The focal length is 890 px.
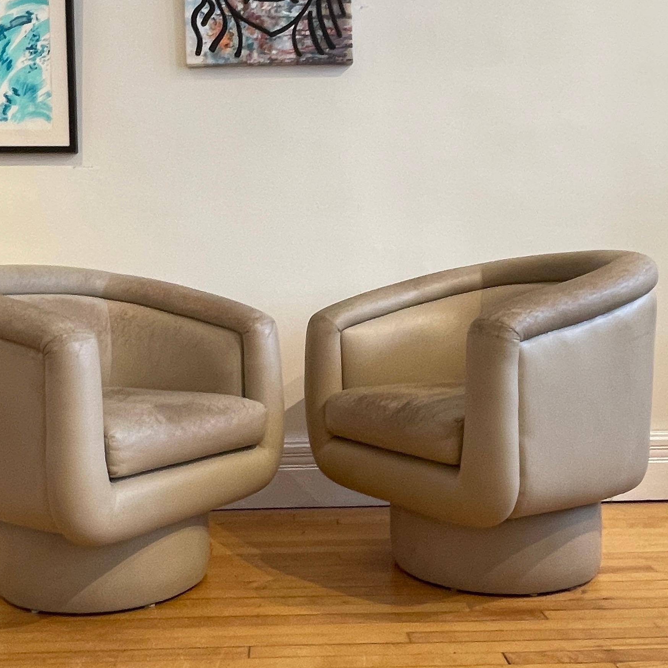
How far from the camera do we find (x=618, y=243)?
10.4ft

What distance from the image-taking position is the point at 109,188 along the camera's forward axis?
2.98 m

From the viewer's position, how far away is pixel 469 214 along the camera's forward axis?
10.2 feet

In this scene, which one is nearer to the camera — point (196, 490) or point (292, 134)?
point (196, 490)

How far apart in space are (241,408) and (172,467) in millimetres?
238

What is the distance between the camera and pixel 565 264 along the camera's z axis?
2573 millimetres

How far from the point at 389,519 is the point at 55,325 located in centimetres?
143

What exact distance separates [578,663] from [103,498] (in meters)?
1.03

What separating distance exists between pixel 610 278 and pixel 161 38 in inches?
67.6

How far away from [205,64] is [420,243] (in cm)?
95

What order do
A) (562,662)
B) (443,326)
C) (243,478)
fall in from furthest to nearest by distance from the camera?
(443,326) > (243,478) > (562,662)

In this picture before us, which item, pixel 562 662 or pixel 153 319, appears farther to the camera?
pixel 153 319

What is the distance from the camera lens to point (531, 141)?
123 inches

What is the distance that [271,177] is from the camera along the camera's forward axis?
304cm

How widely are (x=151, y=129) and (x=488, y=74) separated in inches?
45.9

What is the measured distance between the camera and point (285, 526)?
2.84 metres

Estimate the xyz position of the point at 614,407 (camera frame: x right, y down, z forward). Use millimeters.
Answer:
(659, 174, 2152)

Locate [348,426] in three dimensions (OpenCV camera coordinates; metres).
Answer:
(0.04, 0.24, 2.31)

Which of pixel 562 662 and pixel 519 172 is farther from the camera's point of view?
pixel 519 172

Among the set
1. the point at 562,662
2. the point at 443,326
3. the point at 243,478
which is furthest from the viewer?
the point at 443,326

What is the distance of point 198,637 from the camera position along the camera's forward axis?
1.94m

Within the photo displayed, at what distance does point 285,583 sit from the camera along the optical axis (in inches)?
90.3

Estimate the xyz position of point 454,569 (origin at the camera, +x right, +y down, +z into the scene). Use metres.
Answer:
(0.29, 0.58, 2.21)
